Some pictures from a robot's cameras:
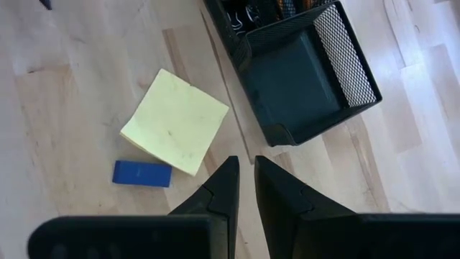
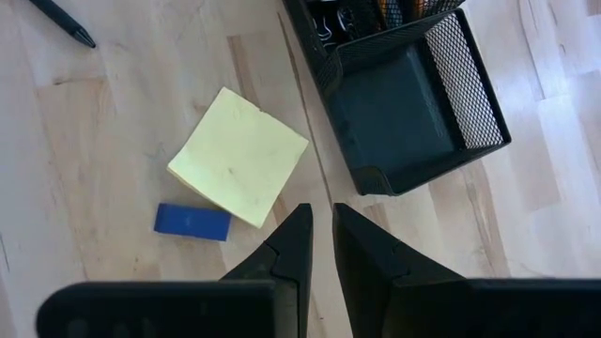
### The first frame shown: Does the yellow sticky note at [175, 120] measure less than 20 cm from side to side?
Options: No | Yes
Yes

